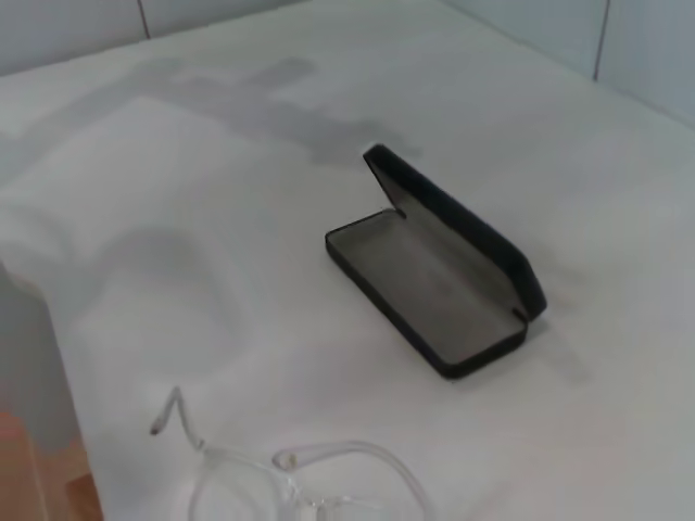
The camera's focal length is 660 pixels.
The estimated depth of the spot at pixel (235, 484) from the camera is 364 millimeters.
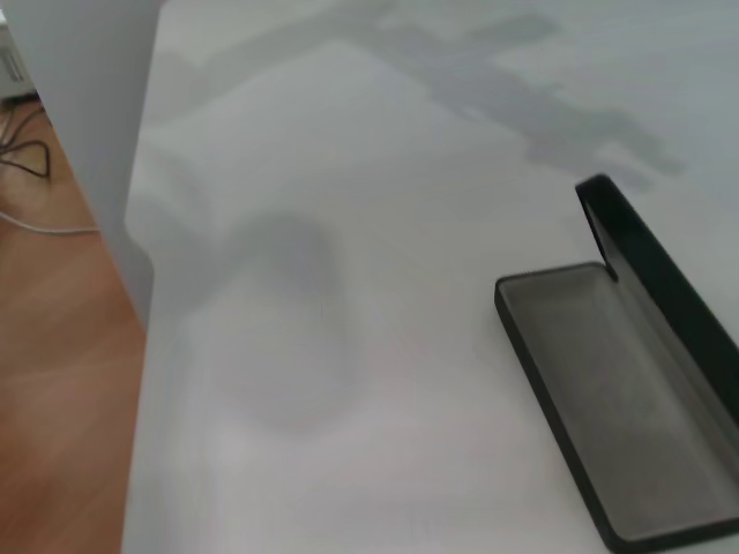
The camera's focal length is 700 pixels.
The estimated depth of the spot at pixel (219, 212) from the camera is 468 millimeters.
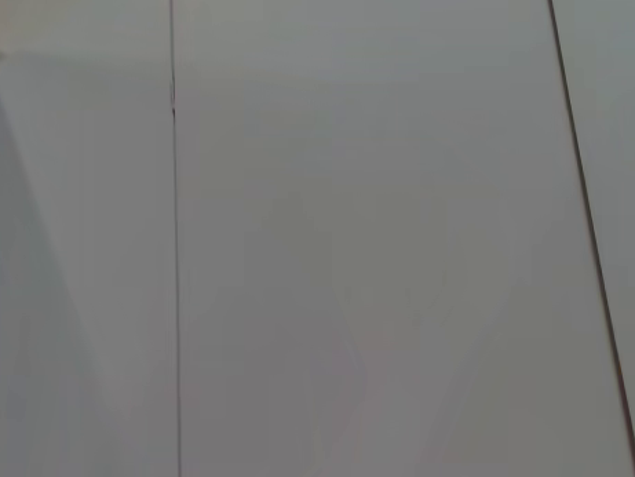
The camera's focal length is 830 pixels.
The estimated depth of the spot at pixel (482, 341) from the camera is 544 millimeters.
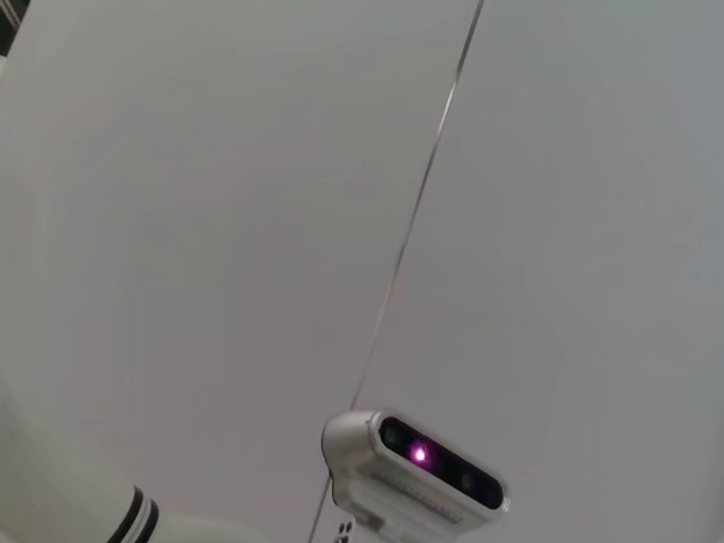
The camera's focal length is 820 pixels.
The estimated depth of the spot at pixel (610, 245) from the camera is 740 millimeters.
